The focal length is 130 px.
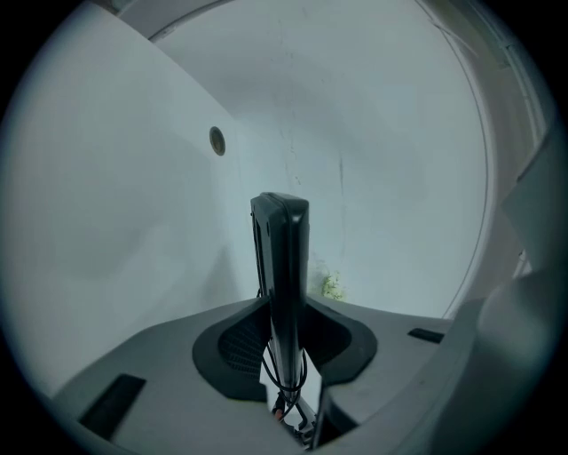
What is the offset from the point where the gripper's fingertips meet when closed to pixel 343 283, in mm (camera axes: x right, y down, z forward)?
(234, 179, 399)

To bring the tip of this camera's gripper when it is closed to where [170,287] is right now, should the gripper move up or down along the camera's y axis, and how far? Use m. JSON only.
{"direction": "down", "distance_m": 0.028}

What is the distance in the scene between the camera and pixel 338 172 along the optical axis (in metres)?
0.387

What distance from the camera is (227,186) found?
329 mm

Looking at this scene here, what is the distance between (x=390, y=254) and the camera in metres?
0.460

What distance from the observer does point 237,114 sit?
34.2 centimetres

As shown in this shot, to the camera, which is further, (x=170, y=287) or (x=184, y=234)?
(x=184, y=234)

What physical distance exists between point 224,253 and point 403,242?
0.643m

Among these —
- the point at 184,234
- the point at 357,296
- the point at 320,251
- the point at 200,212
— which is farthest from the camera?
the point at 357,296

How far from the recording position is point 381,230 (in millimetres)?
433

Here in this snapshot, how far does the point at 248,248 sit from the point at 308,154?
0.360m

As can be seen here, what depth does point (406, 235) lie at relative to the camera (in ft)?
1.420

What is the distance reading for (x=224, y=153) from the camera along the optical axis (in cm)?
31.2

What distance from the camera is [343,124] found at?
339 mm

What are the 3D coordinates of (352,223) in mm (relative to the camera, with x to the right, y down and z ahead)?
(234, -16, 432)

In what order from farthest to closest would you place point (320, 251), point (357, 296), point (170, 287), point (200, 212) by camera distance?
point (357, 296) > point (320, 251) > point (200, 212) > point (170, 287)

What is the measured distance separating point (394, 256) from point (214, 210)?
0.657m

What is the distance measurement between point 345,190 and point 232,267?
40.8cm

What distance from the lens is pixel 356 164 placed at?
375mm

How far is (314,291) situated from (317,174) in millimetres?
444

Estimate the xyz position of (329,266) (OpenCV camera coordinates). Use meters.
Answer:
(0.170, 0.144, 0.483)

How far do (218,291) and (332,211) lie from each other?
391 mm

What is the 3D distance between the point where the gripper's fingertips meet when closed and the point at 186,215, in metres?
0.203

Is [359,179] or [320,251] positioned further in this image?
[320,251]

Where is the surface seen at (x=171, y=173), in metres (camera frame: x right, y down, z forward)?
(-0.171, -0.083, 0.159)

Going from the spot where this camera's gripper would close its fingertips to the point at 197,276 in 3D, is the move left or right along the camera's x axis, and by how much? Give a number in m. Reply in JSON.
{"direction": "left", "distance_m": 0.159}

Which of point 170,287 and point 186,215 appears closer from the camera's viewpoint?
point 170,287
